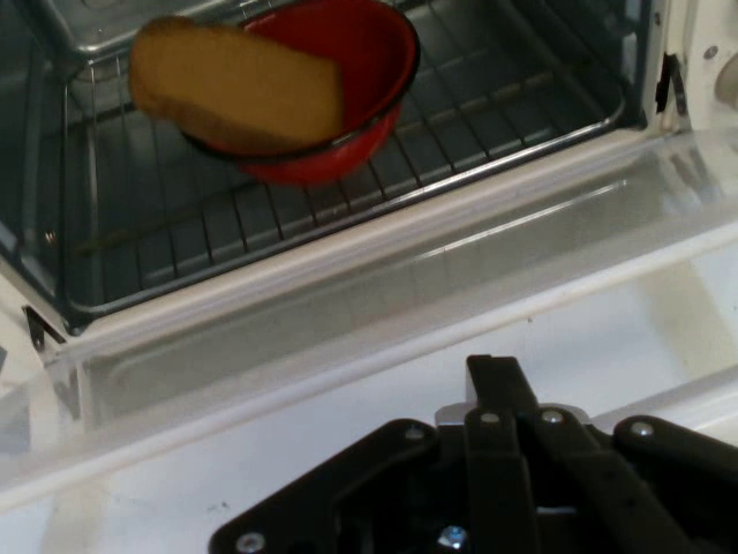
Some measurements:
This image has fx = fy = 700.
### Does the red bowl seen at (370, 58) lie beyond 200 mm of the camera?
yep

### Distance, the red bowl seen at (370, 58) to point (42, 57)?
around 281 mm

### In this picture, how far from the camera is point (21, 76)?
around 505 mm

### Tell me the distance from the camera to point (657, 136).
around 387 mm

### Between point (51, 30) and point (356, 518), what's closest to the camera?
point (356, 518)

### What's the distance from my viewpoint to point (42, 57)?
around 558 mm

